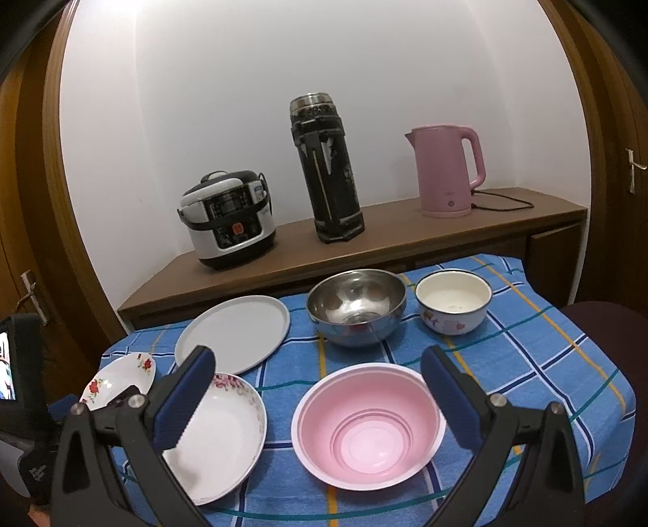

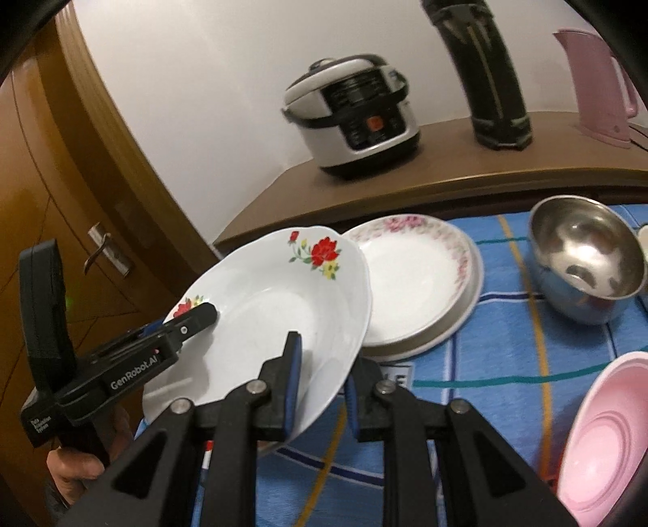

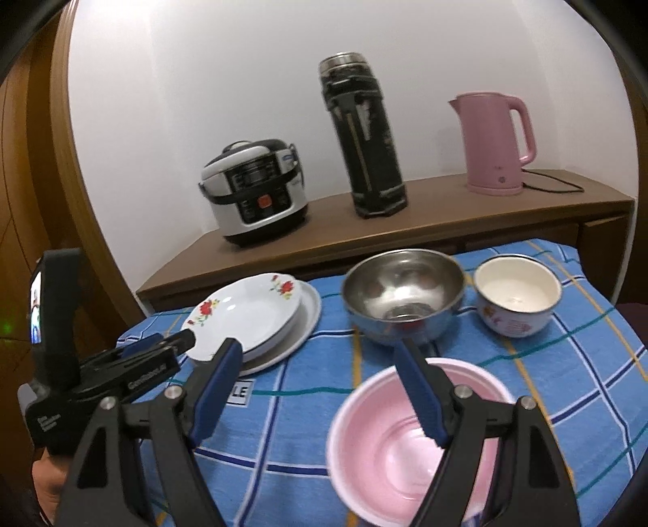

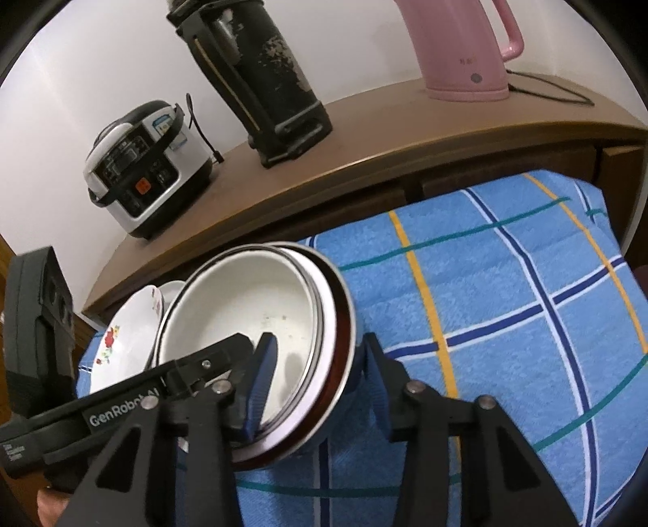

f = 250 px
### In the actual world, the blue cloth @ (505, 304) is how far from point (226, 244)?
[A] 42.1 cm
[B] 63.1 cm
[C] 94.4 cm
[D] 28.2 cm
D

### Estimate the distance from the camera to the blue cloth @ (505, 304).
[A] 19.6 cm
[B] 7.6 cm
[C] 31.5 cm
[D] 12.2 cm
D

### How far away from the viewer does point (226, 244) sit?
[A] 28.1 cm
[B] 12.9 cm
A

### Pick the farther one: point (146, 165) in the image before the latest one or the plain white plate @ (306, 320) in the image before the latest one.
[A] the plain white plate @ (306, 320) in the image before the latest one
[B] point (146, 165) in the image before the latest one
B

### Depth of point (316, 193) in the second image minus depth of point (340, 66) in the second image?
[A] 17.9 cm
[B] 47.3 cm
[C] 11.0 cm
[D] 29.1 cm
A

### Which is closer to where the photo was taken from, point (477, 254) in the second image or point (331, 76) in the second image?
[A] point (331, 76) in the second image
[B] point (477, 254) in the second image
B

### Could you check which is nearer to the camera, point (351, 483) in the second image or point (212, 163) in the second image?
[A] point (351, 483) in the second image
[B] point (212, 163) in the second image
A

